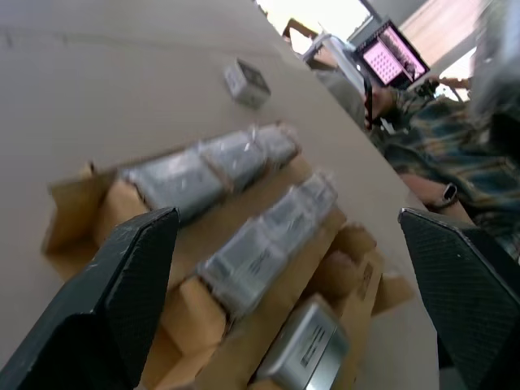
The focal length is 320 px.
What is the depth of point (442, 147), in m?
0.906
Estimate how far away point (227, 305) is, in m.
0.135
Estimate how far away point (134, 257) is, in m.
0.067
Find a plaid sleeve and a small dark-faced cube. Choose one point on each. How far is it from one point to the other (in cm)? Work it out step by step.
Plaid sleeve: pixel (442, 154), depth: about 89.2 cm
Small dark-faced cube: pixel (246, 82), depth: about 33.6 cm
Difference across the image: about 52.4 cm
Depth difference = 89.2 - 33.6 = 55.6 cm
Distance = sqrt(difference across the image^2 + depth difference^2) = sqrt(52.4^2 + 55.6^2) = 76.4 cm
